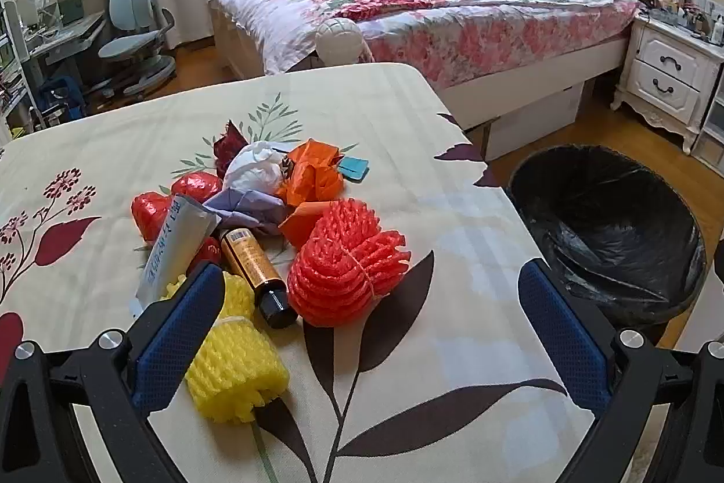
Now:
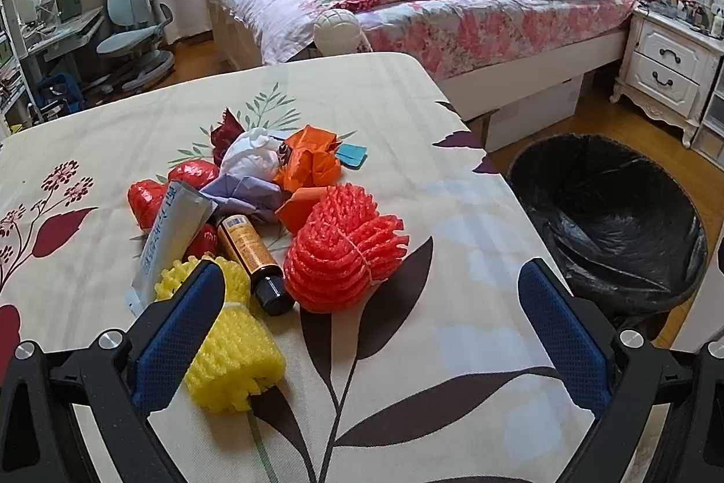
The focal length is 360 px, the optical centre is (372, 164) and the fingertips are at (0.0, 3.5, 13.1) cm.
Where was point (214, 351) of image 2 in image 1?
[220, 365]
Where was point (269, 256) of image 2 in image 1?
[272, 270]
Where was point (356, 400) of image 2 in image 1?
[358, 411]
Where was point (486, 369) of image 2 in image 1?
[485, 381]
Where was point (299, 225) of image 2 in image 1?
[302, 240]
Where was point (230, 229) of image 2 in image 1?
[234, 242]
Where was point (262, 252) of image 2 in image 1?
[265, 266]
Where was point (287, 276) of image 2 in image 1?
[291, 290]
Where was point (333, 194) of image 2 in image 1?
[336, 209]
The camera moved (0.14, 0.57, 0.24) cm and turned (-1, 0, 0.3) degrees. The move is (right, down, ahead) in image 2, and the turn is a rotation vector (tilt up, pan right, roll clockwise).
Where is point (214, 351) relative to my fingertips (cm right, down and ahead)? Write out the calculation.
In image 1: (220, 365)
Lens distortion: too large to triangulate
Estimated depth ≈ 13.2 cm
Right of the camera ≈ -7.0 cm
Down from the camera ≈ 8.3 cm
Offset = (right, down, depth) - fingertips = (-7.0, 8.3, 13.2) - (0.0, 3.5, 13.1) = (-7.0, 4.8, 0.1) cm
Between the fingers? no
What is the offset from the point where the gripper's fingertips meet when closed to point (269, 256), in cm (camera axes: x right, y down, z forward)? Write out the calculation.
In image 1: (272, 270)
Lens distortion: small
Without the rotation = (272, 270) rotated by (1, 0, -0.3) degrees = (273, 264)
Parallax in y = 264 - 256 = 8 px, too small to triangulate
Estimated depth ≈ 19.4 cm
Right of the camera ≈ -5.9 cm
Down from the camera ≈ 5.3 cm
Offset = (right, down, depth) - fingertips = (-5.9, 5.3, 19.4) - (0.0, 3.5, 13.1) = (-5.9, 1.8, 6.3) cm
Between the fingers? no
